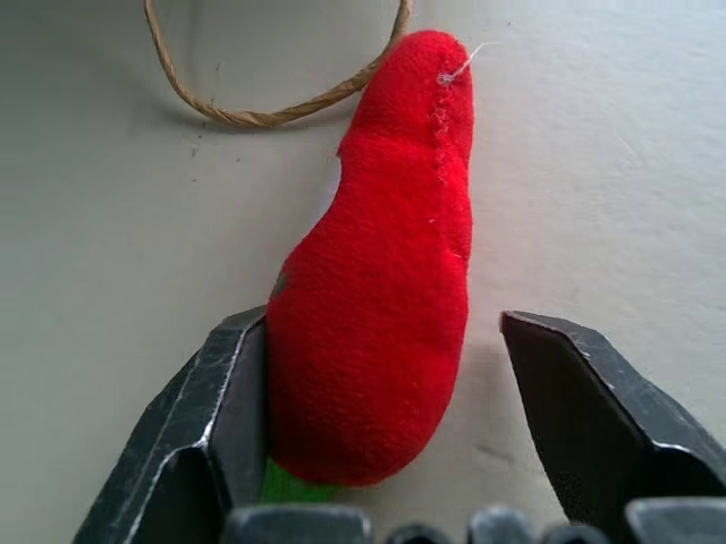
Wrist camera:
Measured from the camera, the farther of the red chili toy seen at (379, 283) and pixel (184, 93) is pixel (184, 93).
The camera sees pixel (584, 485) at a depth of 7.2 centimetres.
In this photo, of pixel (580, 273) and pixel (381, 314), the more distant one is pixel (580, 273).
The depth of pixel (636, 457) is 6.1 centimetres.
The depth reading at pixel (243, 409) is 6.9 centimetres.
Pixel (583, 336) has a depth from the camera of 7.7 centimetres.
